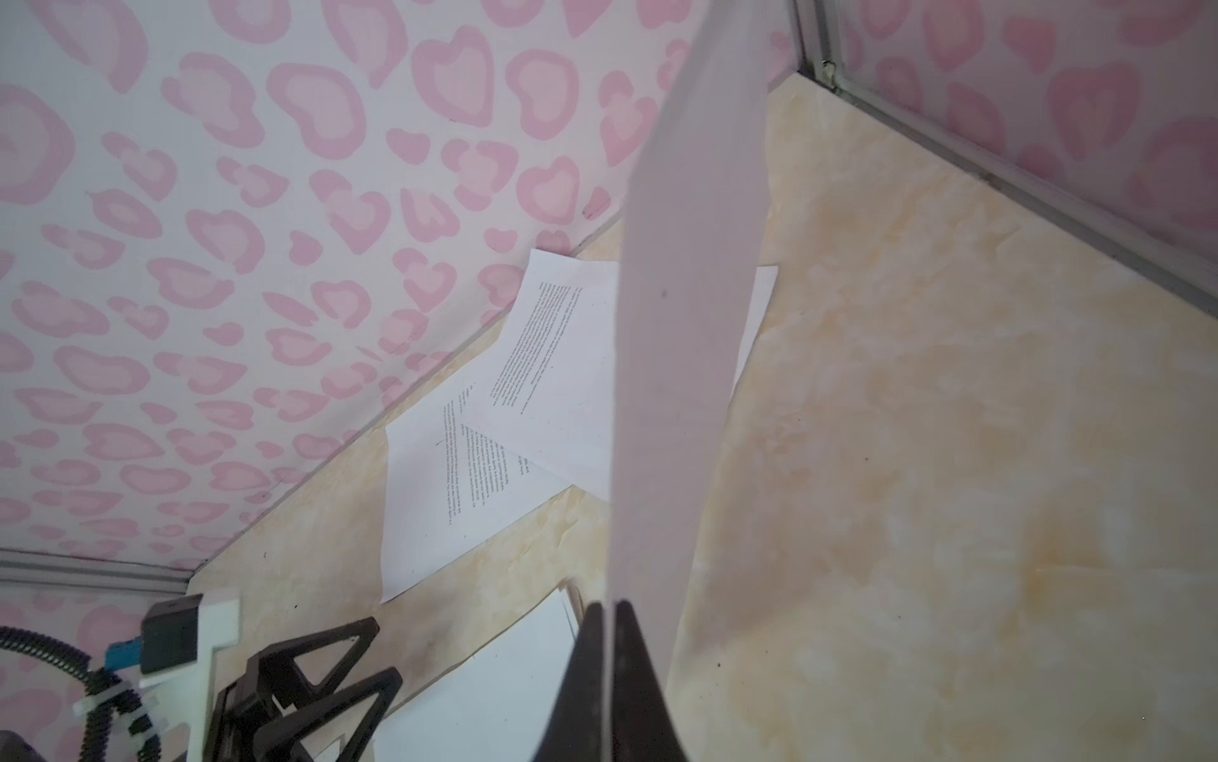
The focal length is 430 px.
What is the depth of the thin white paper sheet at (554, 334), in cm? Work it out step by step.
Actual size: about 22.3 cm
Edges: (535, 462), (567, 257)
Apparent size = sqrt((567 - 535)^2 + (462 - 257)^2) = 207 px
Distance from the camera = focal length * actual size / apparent size = 430 * 22.3 / 207 = 46.3 cm
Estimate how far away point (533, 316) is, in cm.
48.3
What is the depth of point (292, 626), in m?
0.497
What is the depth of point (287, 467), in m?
0.646
